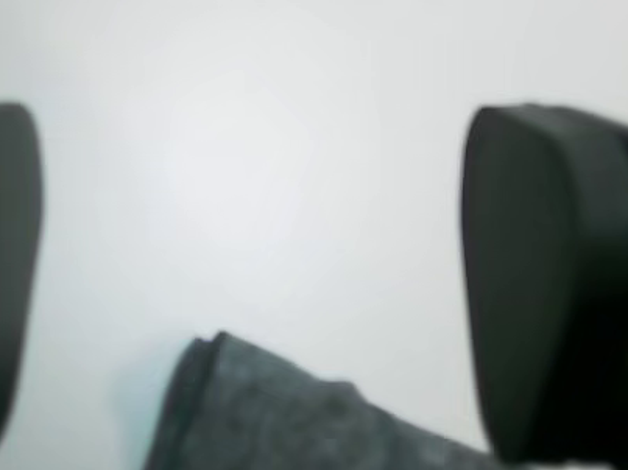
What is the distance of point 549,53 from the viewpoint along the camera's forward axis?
308mm

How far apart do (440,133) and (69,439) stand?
0.492 ft

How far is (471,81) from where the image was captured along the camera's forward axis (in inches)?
11.49

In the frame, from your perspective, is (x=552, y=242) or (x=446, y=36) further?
(x=446, y=36)

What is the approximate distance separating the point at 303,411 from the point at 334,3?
141 mm

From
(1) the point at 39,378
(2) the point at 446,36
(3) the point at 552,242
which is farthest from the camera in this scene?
(2) the point at 446,36

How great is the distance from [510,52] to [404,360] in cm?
12.4

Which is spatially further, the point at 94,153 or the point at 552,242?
the point at 94,153

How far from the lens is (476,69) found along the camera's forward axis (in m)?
0.295

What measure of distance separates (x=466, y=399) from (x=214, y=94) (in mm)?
117

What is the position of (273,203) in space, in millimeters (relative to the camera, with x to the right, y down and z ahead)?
(-12, -10, 251)

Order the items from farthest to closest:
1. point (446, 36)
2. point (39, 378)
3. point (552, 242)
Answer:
point (446, 36) → point (39, 378) → point (552, 242)

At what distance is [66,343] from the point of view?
21.9 cm

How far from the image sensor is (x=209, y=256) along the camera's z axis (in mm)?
239

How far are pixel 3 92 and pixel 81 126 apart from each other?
2.4cm

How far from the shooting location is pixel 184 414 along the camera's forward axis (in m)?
0.215

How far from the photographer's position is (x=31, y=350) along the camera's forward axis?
0.216 metres

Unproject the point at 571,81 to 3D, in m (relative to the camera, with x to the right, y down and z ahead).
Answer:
(0.091, -0.055, 0.307)

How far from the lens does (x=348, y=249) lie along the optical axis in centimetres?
25.3

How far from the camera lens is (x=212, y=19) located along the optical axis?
0.880 ft

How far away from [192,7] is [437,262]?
0.111 metres

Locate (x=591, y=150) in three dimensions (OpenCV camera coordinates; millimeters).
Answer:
(26, -8, 82)
